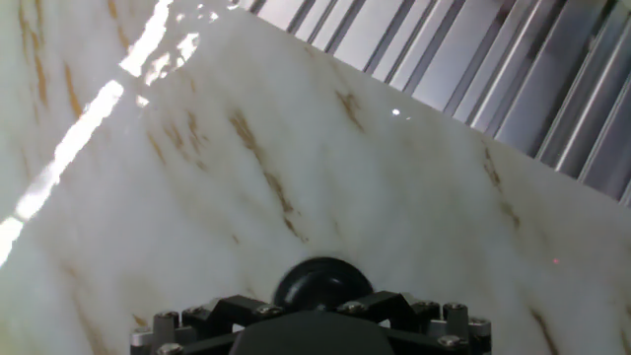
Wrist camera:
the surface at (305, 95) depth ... 39.3 cm
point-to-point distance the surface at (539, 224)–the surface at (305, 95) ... 22.6 cm
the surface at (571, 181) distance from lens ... 37.6 cm
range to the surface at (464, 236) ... 37.0 cm
